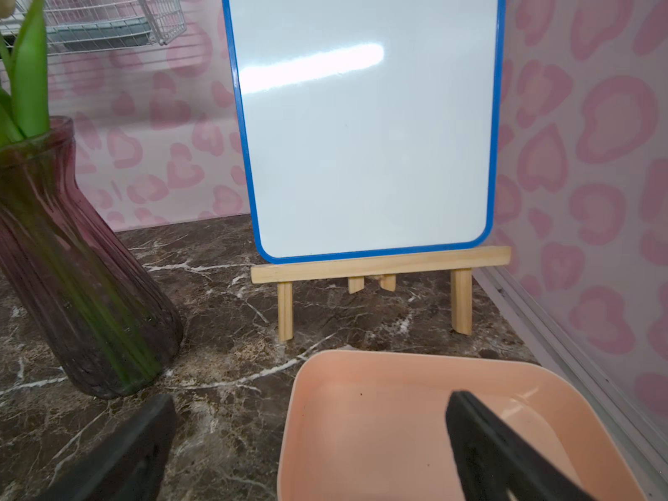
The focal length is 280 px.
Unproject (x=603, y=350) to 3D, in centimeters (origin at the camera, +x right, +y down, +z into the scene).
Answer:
(28.4, 10.0, 33.0)

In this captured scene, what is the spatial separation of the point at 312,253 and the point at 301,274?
0.024m

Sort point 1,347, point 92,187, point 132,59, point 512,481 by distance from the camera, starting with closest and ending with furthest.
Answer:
point 512,481 → point 1,347 → point 132,59 → point 92,187

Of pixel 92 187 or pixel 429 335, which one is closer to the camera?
pixel 429 335

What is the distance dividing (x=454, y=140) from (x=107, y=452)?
286 millimetres

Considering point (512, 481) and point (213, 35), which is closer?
point (512, 481)

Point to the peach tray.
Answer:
(363, 415)

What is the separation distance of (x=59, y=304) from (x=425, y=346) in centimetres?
32.1

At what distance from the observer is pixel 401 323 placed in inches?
12.33

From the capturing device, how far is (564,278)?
14.32 inches

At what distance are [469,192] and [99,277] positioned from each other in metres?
0.318

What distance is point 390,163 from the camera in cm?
26.0

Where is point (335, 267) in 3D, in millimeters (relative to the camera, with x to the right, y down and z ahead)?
(0, 15, 253)

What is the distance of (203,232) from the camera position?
0.464 metres

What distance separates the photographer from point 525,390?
0.800ft

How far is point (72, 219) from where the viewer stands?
0.604ft

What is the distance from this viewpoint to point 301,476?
20.1 cm

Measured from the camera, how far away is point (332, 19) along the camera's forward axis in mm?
234
